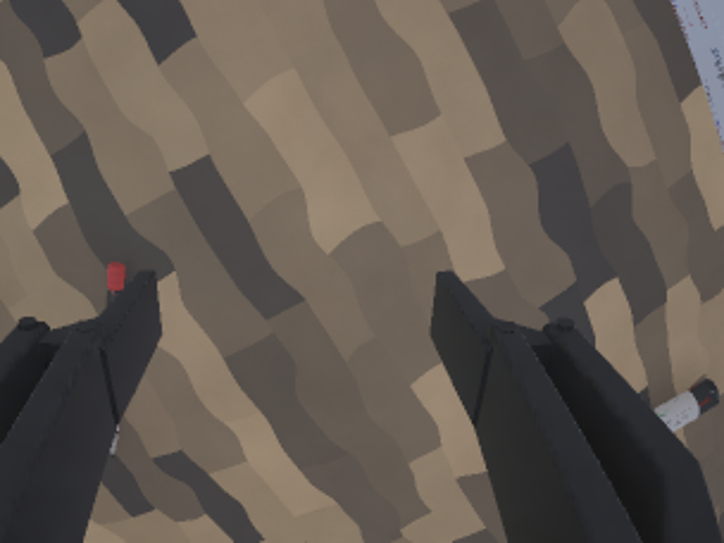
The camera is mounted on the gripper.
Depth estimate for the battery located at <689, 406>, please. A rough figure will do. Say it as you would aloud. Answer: Twenty-nine centimetres.
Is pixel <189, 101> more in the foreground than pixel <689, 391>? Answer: Yes.
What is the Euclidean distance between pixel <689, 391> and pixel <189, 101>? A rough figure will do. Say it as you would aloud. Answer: Thirty-five centimetres.
